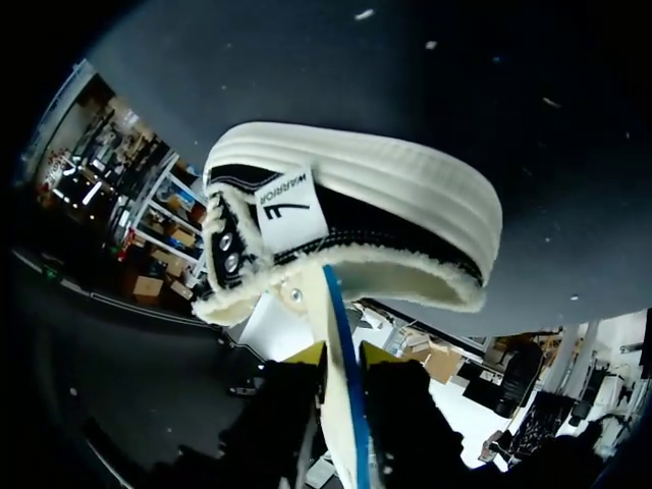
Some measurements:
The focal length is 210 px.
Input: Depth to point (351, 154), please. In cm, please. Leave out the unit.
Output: 8.9
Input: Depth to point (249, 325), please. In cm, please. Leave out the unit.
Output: 413.4
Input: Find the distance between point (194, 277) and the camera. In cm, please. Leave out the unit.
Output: 257.7
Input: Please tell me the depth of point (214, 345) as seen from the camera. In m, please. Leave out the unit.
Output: 3.649
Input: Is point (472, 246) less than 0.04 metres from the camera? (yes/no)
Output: no
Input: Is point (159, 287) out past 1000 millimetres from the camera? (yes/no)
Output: yes
